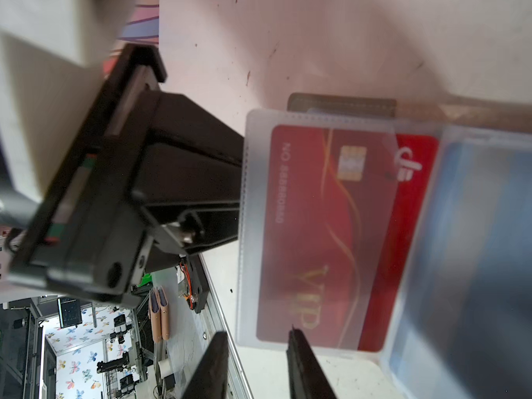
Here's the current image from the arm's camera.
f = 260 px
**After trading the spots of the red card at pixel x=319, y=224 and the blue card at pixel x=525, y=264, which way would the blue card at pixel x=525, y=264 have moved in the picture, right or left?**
left

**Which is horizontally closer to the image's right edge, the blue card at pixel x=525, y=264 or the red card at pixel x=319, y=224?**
the blue card

